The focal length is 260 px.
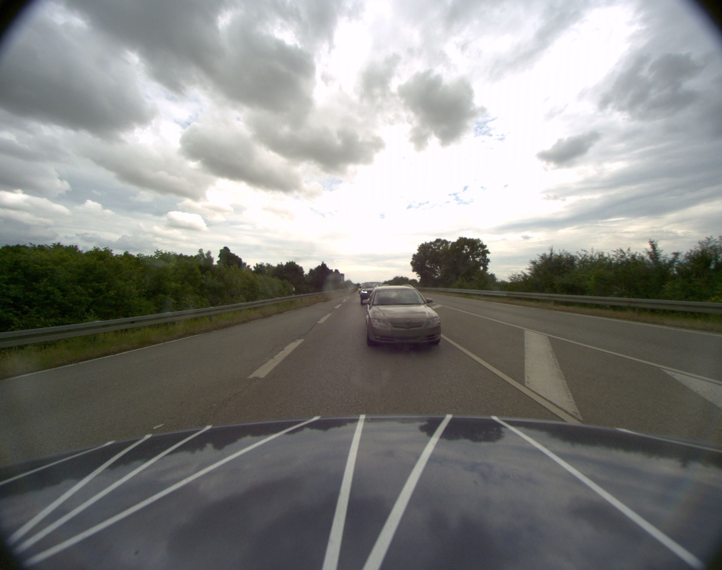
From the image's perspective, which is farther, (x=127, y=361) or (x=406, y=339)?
(x=127, y=361)

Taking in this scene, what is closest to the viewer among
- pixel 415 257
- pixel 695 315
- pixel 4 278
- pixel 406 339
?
pixel 406 339

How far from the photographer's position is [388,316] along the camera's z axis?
5971 mm

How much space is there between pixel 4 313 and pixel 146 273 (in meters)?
7.71

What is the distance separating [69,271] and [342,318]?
45.2ft

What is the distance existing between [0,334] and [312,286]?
6476 cm

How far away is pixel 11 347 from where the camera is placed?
5294mm

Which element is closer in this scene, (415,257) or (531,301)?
(531,301)

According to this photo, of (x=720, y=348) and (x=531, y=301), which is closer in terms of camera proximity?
(x=720, y=348)

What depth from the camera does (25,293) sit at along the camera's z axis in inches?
443

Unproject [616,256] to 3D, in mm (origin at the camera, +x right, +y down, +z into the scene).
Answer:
(12961, -1430, 12910)

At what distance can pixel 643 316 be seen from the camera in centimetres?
875

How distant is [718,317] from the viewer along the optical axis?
6.94 m

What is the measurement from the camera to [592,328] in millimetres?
8075

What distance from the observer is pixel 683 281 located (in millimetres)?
9608

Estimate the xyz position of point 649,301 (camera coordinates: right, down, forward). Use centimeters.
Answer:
(1185, 69, 1040)

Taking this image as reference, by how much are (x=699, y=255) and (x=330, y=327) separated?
14292 millimetres

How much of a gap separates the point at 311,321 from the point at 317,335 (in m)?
3.31

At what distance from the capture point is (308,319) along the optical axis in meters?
12.1

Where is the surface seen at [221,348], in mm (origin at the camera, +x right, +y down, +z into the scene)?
(-3859, 1741, 7087)

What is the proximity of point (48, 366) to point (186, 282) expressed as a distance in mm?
17505

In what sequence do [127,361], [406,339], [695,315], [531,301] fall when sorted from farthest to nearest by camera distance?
[531,301], [695,315], [127,361], [406,339]

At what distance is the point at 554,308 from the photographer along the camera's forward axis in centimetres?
1286
